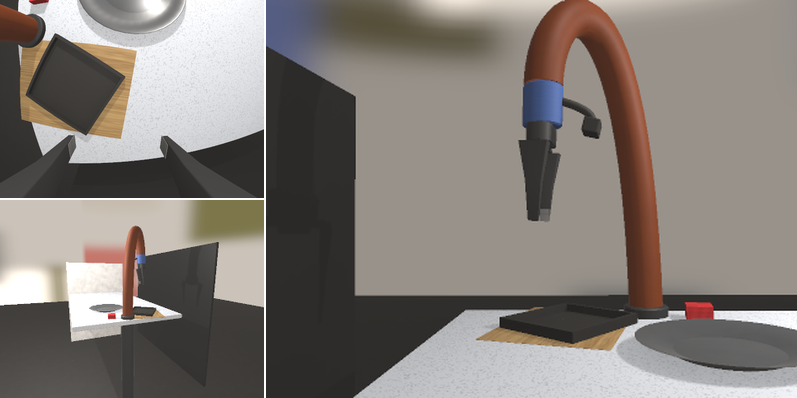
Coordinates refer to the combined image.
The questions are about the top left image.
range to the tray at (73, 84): 32.5 cm
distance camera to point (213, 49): 33.9 cm
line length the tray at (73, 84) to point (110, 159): 23.9 cm
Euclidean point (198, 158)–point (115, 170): 48.4 cm
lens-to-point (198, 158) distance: 74.0 cm
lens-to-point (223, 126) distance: 40.7 cm
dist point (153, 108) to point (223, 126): 26.1 cm
